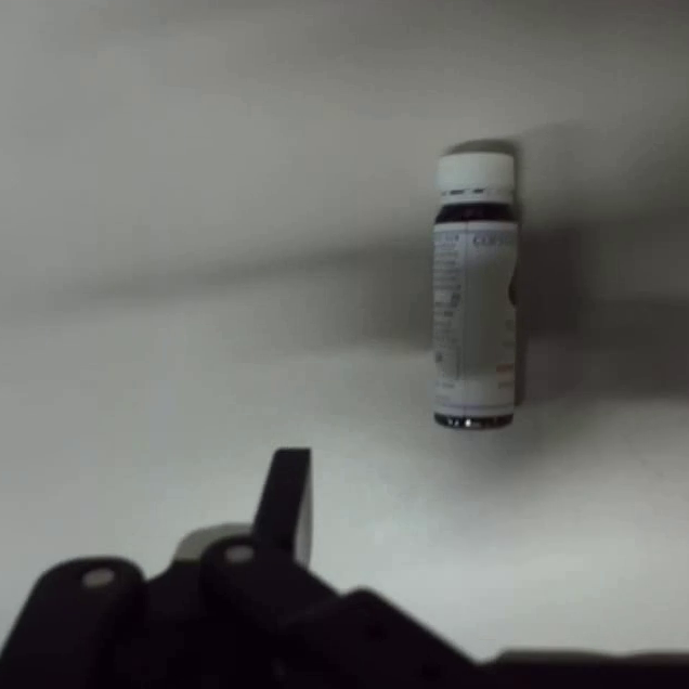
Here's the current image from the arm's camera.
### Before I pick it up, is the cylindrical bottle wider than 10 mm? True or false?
true

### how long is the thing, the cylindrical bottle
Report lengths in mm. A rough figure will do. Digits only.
87

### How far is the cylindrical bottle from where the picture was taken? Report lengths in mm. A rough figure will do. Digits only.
236

